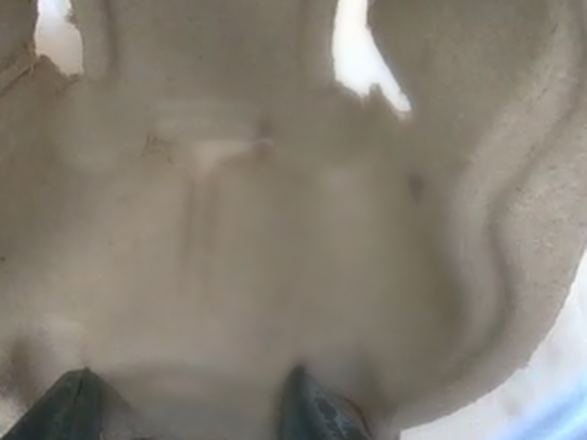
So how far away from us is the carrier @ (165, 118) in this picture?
14.3 cm

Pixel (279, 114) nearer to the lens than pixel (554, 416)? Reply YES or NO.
YES

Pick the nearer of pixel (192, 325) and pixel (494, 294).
pixel (494, 294)

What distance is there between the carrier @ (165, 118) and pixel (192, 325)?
3.4 cm

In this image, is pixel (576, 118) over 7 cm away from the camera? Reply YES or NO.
YES

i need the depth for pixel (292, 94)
14.1 cm

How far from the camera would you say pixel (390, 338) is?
13.7 cm

